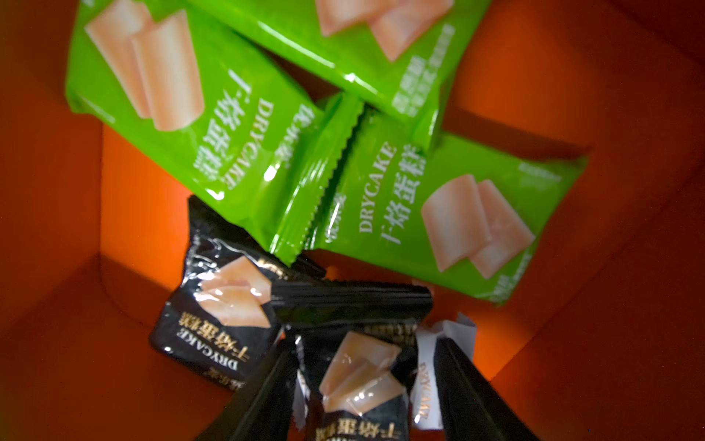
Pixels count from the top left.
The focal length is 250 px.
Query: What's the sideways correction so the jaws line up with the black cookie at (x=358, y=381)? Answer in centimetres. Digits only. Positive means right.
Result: +0.1
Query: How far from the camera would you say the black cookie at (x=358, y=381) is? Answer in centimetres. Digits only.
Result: 7.9
